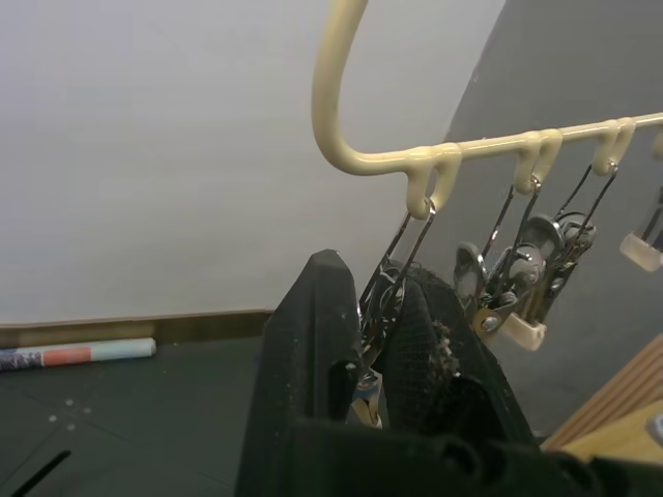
- camera-to-end clip at (385, 295) minus camera-to-spot at (353, 378) in metres?
- 0.023 m.
- Work out how far the spot at (421, 456) is from the camera's viewpoint. I need it in metres.
- 0.049 m.
- How far does the spot at (489, 24) lie from the point of view of this shot in metres?
- 0.886 m.
